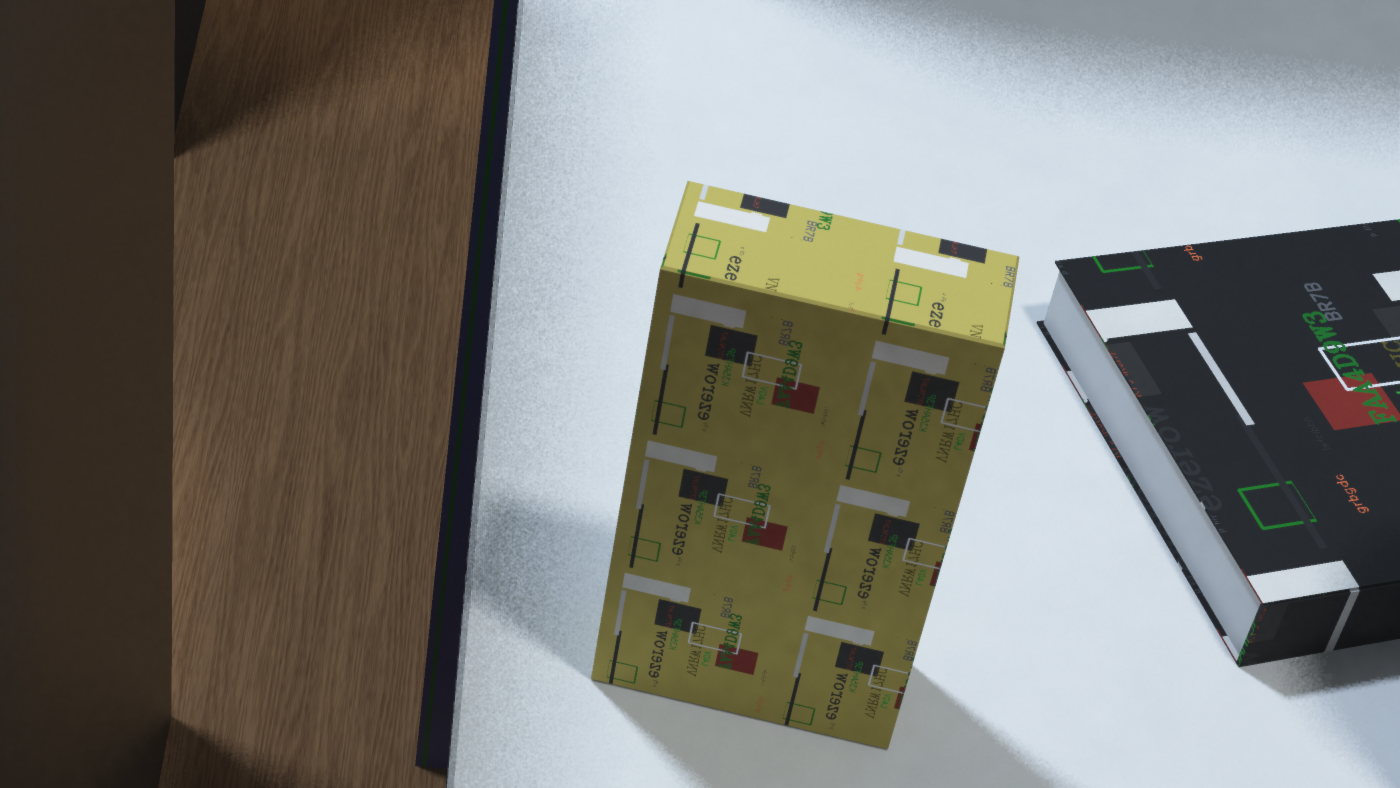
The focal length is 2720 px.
Need depth of the box located at 797,460 from the camera. Report lengths in mm. A rough figure will do. Answer in JSON.
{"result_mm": 773}
Answer this for the image: the surface at 1161,144 closer to the camera than the surface at 607,595? Answer in JSON.
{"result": false}
Camera distance of the surface at 898,472 in mm? A rough figure will do. Answer in JSON.
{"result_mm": 769}
Does the camera see the surface at 1258,495 at a greater distance than the surface at 889,287? Answer in JSON.
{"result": true}
Could you estimate how far the surface at 1306,75 is from the camera in mm? A rough figure will do. Answer in JSON.
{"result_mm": 1144}
